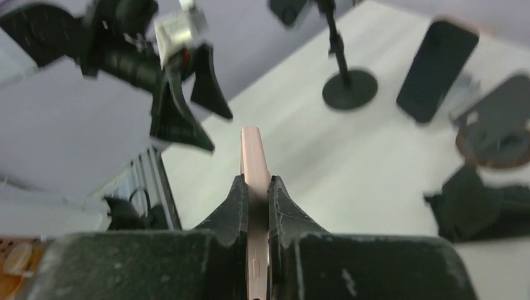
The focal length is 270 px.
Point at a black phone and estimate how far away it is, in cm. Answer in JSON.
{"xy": [449, 42], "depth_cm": 36.2}
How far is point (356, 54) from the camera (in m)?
0.616
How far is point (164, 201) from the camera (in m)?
0.626
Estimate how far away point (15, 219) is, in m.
0.354
